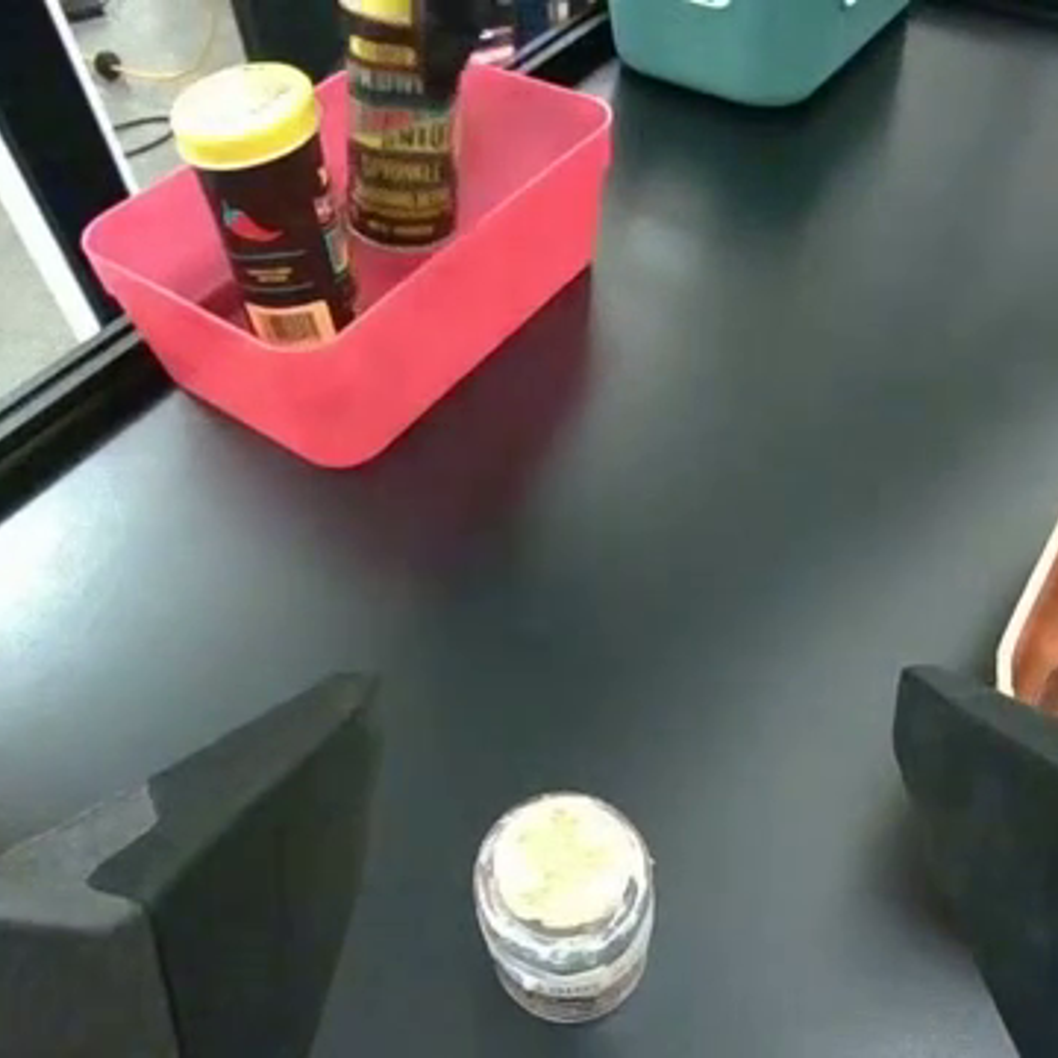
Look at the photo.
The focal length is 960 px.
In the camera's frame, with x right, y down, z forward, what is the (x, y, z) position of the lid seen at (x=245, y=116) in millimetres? (-102, -138, 309)
